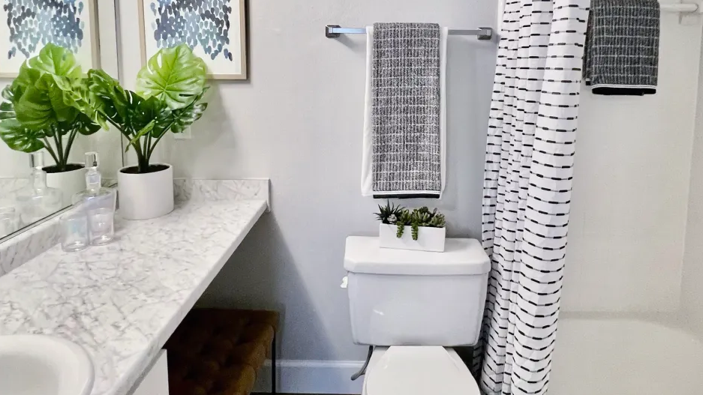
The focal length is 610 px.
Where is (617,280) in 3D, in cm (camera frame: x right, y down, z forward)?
(98, 31, 219)

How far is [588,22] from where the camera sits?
1.90 metres

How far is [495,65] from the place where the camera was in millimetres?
2090

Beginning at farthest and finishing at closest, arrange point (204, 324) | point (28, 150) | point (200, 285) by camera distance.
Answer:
point (204, 324) → point (28, 150) → point (200, 285)

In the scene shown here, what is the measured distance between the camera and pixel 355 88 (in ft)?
7.02

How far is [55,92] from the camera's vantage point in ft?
5.66

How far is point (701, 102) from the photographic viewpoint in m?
2.04

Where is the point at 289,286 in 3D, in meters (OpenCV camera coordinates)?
(-0.23, 0.34, 2.30)

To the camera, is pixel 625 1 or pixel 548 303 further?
pixel 625 1

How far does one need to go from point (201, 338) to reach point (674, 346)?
159cm

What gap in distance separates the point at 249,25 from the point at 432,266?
40.9 inches

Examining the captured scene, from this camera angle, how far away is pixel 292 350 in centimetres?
235

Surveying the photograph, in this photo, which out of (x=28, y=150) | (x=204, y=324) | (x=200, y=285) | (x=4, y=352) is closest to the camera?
(x=4, y=352)

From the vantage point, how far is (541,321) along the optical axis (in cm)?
153

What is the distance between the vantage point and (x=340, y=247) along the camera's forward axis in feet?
7.38

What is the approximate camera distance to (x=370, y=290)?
6.33 ft

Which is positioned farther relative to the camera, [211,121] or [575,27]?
[211,121]

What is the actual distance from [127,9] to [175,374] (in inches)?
50.2

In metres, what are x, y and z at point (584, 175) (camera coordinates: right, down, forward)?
(0.83, -0.08, 2.13)

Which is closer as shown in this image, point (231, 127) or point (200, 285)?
point (200, 285)

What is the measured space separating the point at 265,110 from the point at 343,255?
0.59 m

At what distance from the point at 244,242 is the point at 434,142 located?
31.4 inches

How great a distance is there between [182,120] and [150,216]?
0.33 metres
